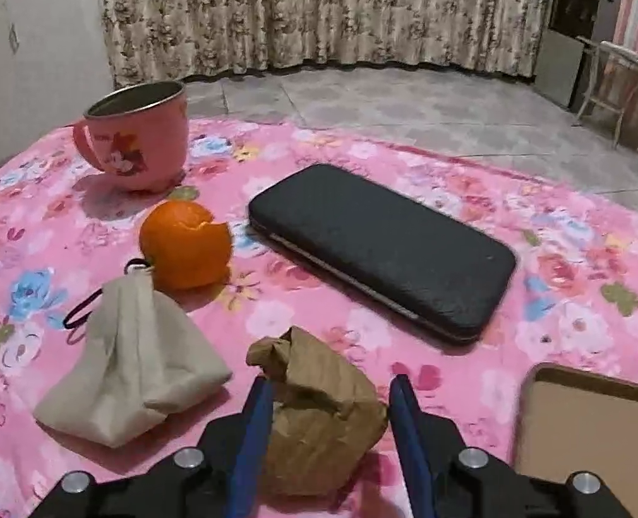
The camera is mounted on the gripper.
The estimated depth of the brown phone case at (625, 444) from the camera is 12.3cm.
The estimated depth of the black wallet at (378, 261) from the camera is 19.7cm.
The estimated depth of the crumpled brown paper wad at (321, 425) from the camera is 11.1cm.
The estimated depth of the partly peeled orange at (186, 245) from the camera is 18.0cm.
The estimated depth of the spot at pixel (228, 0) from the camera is 171.7cm.
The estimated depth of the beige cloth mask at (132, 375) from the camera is 13.1cm.
